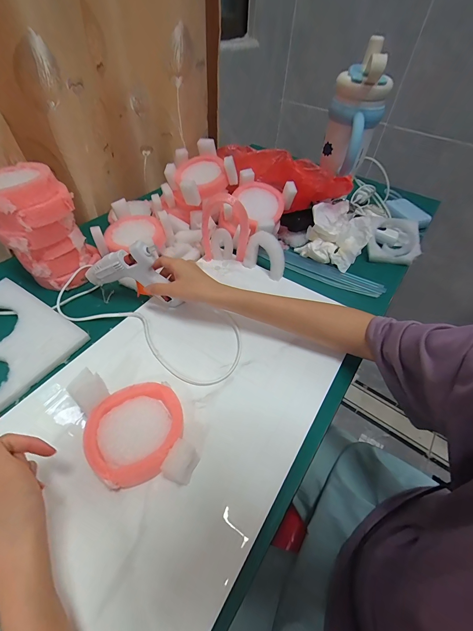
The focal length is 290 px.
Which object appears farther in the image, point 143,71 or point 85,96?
point 143,71

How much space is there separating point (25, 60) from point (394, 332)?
657mm

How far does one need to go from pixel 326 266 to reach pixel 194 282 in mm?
282

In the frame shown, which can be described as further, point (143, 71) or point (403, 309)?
point (403, 309)

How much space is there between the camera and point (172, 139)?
28.30 inches

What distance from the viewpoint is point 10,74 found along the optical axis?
0.45m

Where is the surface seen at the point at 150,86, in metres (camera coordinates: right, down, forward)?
(-0.187, -0.496, 0.629)

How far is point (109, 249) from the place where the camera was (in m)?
0.49

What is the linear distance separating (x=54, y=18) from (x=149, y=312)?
45.3cm

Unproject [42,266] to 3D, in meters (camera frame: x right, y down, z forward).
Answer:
(-0.295, -0.074, 0.441)

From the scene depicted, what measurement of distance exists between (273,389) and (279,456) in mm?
80

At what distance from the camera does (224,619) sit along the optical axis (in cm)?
24.1

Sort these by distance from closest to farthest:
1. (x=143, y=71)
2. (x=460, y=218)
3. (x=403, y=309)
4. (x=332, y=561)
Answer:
(x=332, y=561), (x=143, y=71), (x=460, y=218), (x=403, y=309)

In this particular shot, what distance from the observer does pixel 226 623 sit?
0.24m

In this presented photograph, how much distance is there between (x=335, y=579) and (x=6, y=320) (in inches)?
22.96

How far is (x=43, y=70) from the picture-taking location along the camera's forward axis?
458mm

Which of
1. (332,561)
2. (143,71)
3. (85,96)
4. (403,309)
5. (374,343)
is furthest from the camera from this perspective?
(403,309)

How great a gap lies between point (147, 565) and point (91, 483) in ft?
0.31

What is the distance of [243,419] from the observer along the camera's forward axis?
1.147 feet

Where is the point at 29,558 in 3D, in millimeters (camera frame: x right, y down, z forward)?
(-142, 167, 199)

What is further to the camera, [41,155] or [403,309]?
[403,309]

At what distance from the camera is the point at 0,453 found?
0.22 meters

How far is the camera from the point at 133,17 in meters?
0.54
